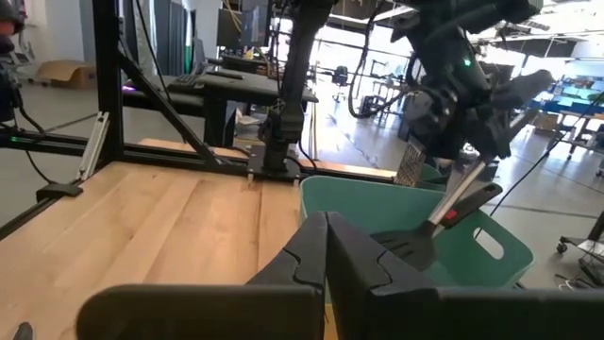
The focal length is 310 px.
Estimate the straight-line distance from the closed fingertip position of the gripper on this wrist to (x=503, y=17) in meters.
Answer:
0.34

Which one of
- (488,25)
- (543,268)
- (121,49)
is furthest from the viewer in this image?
(543,268)

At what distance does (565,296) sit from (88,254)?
1.569ft

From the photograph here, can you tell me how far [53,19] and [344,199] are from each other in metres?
5.25

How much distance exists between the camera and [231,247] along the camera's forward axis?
0.46 metres

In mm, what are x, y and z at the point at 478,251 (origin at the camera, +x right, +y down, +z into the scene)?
(252, 112, 427)

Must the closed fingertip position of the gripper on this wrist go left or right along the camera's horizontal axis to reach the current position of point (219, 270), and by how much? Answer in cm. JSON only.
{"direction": "left", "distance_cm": 11.7}

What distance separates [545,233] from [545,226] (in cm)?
18.0

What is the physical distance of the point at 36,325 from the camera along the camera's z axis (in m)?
0.29

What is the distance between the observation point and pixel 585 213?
3.09 metres

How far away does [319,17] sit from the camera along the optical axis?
578 mm

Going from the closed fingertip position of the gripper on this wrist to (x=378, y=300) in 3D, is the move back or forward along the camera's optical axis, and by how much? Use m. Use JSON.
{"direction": "back", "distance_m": 0.053}

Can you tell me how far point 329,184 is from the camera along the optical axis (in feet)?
1.47

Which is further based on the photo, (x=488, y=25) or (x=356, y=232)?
(x=488, y=25)

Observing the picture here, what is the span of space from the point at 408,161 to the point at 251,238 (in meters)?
0.31

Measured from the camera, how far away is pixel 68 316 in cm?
30.7

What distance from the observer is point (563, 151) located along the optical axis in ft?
16.88

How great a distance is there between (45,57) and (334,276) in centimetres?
543.5

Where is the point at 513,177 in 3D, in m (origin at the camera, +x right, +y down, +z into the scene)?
(2.640, 0.065, 3.728)

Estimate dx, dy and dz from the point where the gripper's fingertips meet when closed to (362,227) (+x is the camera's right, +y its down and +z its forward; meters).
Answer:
(0.089, 0.068, 0.370)

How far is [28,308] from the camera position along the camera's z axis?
1.013 feet

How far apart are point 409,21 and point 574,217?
3.77 m

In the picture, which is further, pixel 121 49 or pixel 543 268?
pixel 543 268

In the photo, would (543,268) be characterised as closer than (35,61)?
Yes

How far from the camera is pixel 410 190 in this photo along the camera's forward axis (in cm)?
47.7

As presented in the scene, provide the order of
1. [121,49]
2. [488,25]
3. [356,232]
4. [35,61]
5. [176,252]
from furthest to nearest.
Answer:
[35,61] > [121,49] > [176,252] > [488,25] > [356,232]

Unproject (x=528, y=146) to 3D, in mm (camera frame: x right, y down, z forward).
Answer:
(3558, -386, 4689)
